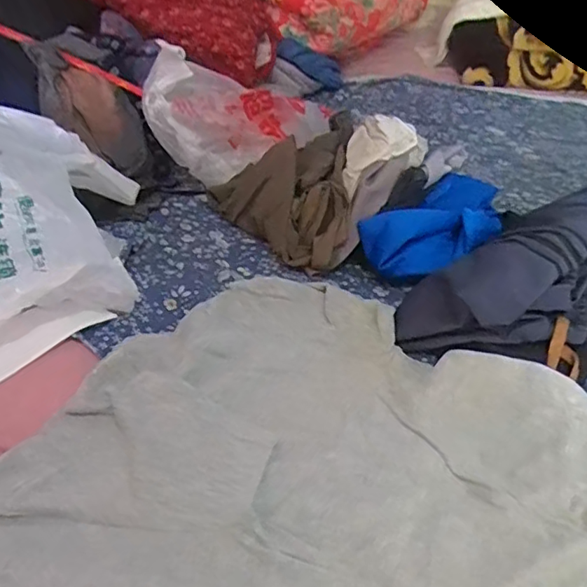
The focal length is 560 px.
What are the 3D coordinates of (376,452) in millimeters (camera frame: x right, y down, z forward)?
(69, 132, 463)

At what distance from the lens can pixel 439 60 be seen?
4.827ft

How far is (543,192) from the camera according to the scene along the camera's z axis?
90.0 cm

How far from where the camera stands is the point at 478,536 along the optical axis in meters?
0.400

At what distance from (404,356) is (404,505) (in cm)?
17.3

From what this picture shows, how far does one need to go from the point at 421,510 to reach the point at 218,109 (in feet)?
2.108

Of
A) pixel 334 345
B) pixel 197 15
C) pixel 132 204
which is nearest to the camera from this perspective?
pixel 334 345

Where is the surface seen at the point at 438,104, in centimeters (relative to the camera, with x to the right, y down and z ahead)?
(32.7, -42.7, 126.2)

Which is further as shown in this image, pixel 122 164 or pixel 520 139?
pixel 520 139

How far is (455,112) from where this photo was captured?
1224 millimetres

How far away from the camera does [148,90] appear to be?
0.793 m

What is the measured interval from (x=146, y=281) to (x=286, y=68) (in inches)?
30.62

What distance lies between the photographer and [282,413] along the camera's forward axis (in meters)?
0.497

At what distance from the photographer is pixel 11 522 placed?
440mm

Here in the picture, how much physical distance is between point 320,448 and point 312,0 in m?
1.142

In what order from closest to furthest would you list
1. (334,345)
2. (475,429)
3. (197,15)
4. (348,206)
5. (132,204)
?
(475,429)
(334,345)
(348,206)
(132,204)
(197,15)

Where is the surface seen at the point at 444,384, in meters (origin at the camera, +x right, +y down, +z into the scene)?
(0.140, 0.084, 0.518)

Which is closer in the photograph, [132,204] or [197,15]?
[132,204]

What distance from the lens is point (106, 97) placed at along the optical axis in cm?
87.3

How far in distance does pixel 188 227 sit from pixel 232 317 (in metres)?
0.249

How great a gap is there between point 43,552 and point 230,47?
3.173 ft

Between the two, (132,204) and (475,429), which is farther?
(132,204)

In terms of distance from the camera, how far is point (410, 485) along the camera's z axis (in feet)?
1.432
